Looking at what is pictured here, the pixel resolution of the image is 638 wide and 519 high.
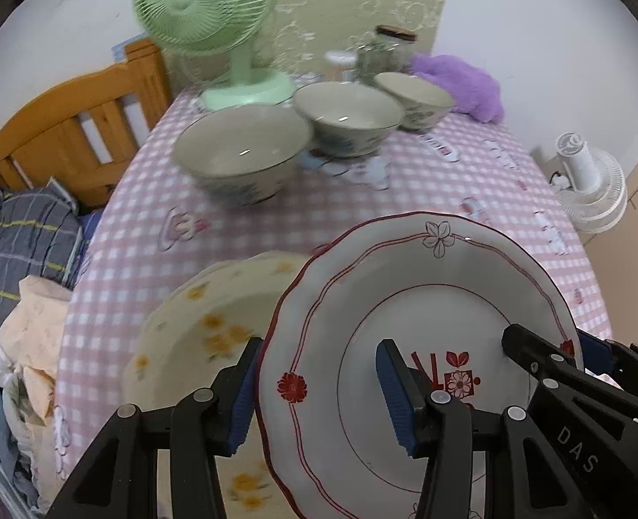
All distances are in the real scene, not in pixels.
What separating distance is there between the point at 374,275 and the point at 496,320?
78 millimetres

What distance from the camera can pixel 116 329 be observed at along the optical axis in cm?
18.6

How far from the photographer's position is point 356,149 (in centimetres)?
26.7

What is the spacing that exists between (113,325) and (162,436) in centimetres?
18.9

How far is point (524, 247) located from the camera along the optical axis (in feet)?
0.881

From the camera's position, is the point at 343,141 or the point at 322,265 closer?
the point at 322,265

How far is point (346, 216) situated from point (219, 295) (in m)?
0.149

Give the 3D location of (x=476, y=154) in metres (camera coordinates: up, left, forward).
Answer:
(0.173, -0.253, 0.361)

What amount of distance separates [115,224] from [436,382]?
333 millimetres

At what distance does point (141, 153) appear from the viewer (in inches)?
12.18

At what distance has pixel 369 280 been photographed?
0.129m

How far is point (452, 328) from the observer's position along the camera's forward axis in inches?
4.97

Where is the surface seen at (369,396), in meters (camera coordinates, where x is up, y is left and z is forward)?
(-0.063, -0.024, 0.112)

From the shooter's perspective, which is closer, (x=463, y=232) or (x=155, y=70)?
(x=463, y=232)

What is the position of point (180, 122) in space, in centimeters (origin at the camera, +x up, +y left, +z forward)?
(22.0, 22.0, 35.1)

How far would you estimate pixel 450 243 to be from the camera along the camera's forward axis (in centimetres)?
13.5

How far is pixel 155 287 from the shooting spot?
0.689 ft

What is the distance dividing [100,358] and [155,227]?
0.142m

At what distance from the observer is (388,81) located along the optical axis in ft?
1.138

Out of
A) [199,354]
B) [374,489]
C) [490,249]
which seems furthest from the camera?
[199,354]

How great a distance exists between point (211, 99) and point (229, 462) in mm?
477

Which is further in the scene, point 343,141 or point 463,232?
point 343,141

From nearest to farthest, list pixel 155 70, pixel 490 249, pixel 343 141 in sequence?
pixel 490 249, pixel 343 141, pixel 155 70
